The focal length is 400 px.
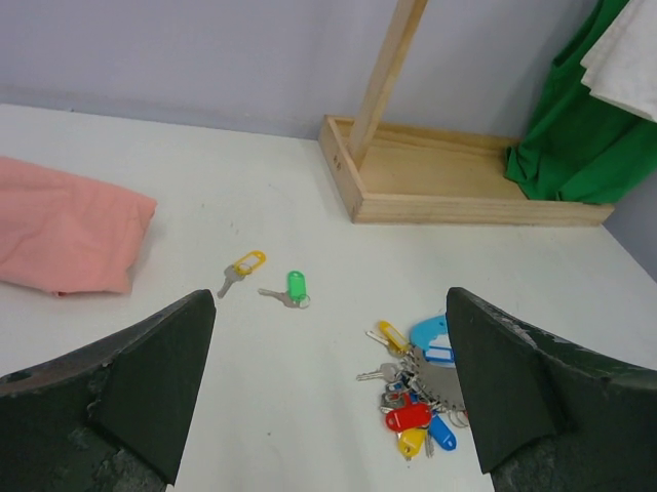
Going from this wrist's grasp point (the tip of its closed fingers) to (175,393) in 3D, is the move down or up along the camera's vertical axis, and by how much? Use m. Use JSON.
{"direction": "down", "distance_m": 0.022}

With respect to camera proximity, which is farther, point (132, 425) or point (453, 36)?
point (453, 36)

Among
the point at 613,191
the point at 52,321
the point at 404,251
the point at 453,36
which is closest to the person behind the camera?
the point at 52,321

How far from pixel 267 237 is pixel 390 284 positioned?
18.1cm

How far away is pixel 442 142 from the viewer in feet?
2.75

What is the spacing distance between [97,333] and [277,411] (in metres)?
0.20

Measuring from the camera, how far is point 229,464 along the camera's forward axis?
1.143ft

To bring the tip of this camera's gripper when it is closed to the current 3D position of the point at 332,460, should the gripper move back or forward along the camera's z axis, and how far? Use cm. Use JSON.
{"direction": "forward", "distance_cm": 22.5}

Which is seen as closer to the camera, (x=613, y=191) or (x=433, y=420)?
(x=433, y=420)

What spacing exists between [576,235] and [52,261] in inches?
33.50

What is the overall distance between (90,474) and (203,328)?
6.3cm

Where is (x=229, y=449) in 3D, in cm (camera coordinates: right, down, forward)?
(-9.5, 18.4, 35.7)

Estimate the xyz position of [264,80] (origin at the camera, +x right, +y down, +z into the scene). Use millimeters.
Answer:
(-120, -280, 678)

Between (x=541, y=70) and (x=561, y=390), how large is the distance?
2.919ft

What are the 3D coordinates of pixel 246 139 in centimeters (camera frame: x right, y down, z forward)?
(-15.3, -18.4, 69.8)

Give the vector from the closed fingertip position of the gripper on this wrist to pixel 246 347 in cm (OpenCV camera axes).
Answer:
(-9.2, 9.1, 28.0)

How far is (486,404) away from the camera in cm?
11.0

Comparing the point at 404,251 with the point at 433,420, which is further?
the point at 404,251

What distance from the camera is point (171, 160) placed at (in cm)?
60.6

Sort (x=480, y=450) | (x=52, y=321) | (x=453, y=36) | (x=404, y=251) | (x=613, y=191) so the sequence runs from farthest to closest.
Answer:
(x=613, y=191) > (x=453, y=36) > (x=404, y=251) > (x=52, y=321) > (x=480, y=450)

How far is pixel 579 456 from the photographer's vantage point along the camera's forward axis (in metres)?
0.07

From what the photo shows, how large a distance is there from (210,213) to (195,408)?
0.27m

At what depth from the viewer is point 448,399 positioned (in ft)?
1.46

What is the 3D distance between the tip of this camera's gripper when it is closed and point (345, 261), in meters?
0.41

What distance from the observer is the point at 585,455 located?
0.221 ft

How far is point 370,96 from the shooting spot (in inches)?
23.54

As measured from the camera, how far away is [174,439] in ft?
0.36
